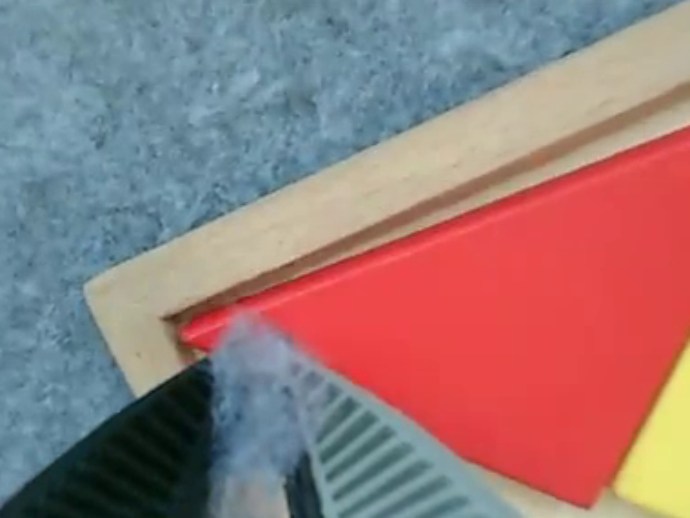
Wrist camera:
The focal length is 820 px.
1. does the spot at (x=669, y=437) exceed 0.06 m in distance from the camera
yes
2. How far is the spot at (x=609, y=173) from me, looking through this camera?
0.116 m
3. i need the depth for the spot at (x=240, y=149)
0.125 m
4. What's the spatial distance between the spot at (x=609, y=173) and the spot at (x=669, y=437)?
0.040 m
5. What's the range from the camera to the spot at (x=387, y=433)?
0.107 m
